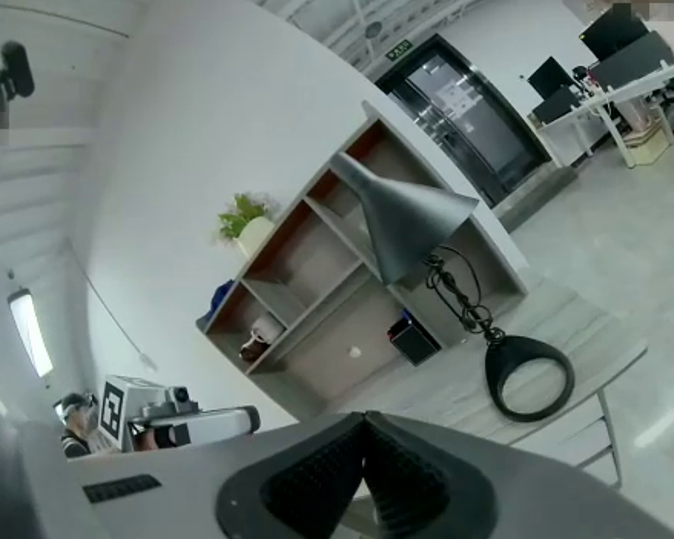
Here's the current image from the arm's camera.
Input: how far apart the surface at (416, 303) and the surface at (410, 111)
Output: Roughly 324.8 cm in a straight line.
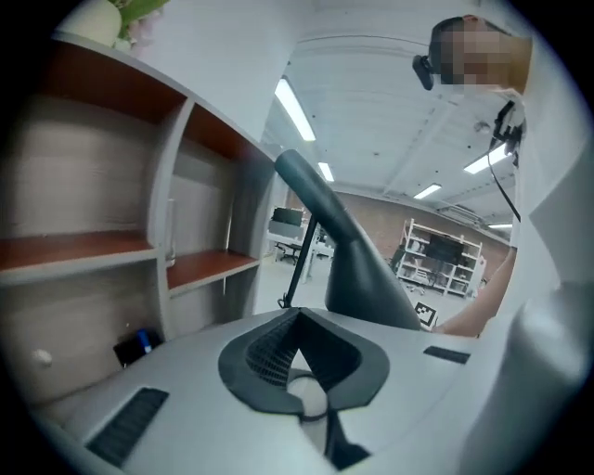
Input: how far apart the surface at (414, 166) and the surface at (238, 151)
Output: Roughly 369.0 cm in a straight line.
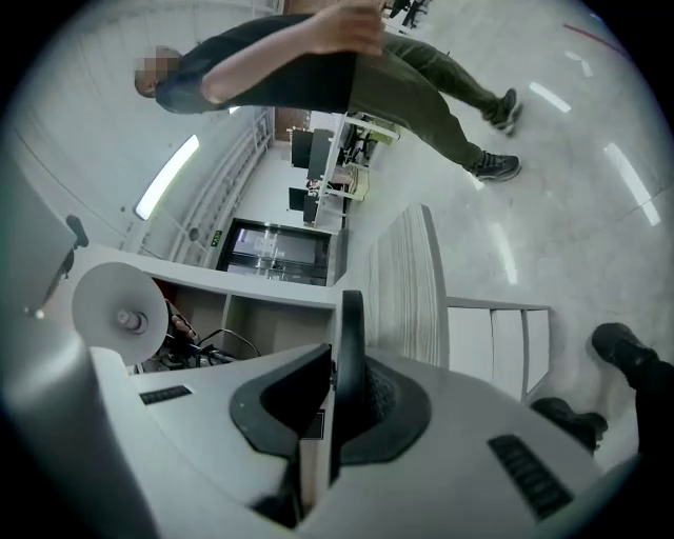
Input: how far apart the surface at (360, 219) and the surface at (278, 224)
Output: Roughly 185.5 cm in a straight line.
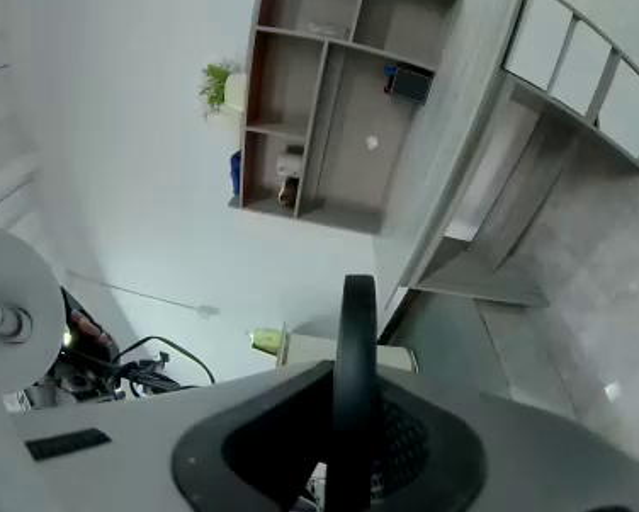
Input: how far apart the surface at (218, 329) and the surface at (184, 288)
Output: Roughly 46.4 cm in a straight line.
